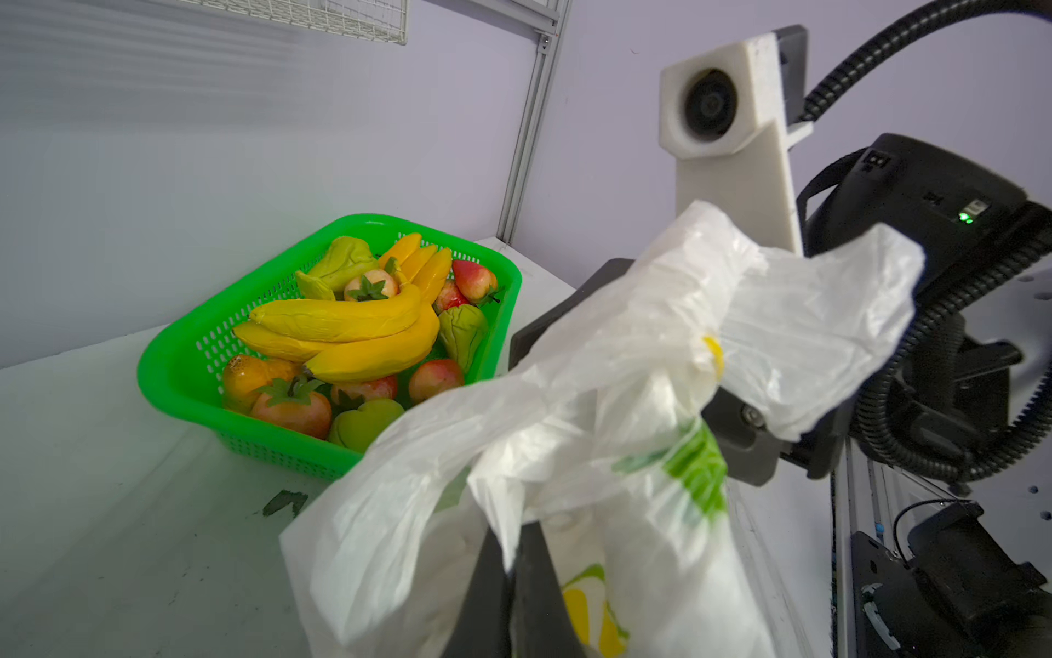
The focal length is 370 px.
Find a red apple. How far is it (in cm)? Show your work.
Location: (440, 375)
Opposite edges: (408, 388), (459, 368)
Apparent span = √((459 - 408)² + (388 - 368)²) = 55 px
Real span ≈ 5.9 cm
Distance from the camera = focal length · real span / apparent span = 370 · 5.9 / 55 = 39.7 cm
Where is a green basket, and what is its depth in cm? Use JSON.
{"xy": [184, 359], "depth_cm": 30.0}
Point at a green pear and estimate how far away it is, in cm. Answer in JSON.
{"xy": [363, 423], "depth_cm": 31.3}
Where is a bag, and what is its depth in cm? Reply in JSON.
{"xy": [823, 307], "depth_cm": 8.8}
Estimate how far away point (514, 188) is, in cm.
83.0
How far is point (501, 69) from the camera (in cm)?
65.2
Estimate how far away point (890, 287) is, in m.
0.084
